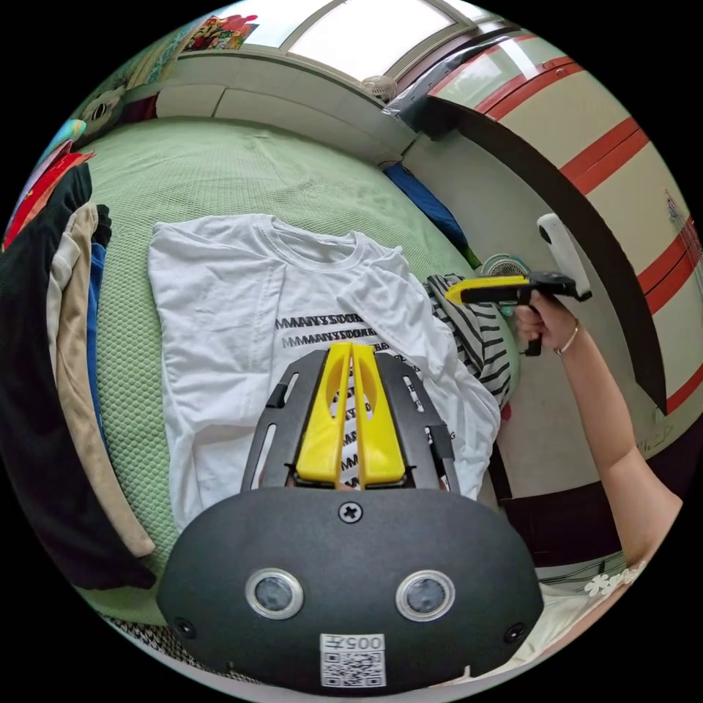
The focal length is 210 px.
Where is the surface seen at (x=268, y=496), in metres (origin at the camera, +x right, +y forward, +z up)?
(-0.025, 0.048, -0.040)

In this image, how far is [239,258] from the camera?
228 millimetres

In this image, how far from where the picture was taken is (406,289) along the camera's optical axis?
37.7 cm

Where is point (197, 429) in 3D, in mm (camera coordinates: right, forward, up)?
(-137, 139, -62)

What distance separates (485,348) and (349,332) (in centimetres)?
30.1

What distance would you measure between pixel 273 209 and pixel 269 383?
33.0 cm

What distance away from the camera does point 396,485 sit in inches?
2.46

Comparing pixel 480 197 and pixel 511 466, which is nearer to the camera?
pixel 480 197

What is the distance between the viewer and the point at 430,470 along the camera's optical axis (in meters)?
0.063

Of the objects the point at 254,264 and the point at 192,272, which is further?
the point at 254,264

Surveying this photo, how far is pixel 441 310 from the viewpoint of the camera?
41.5 cm

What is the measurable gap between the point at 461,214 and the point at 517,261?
47.5cm

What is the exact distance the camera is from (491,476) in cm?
121.8

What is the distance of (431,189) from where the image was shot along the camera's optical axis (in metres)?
1.044

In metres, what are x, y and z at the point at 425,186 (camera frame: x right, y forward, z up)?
(0.472, 1.063, 1.152)

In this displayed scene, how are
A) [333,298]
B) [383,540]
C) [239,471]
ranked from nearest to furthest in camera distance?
[383,540] → [239,471] → [333,298]

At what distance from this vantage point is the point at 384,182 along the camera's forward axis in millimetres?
886

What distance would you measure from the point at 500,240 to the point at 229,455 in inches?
54.78

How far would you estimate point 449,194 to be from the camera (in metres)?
0.980

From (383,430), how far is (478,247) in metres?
1.338

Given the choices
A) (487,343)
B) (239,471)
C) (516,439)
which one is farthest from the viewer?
(516,439)

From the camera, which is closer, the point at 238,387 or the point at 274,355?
the point at 238,387

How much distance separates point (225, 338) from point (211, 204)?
0.259 metres
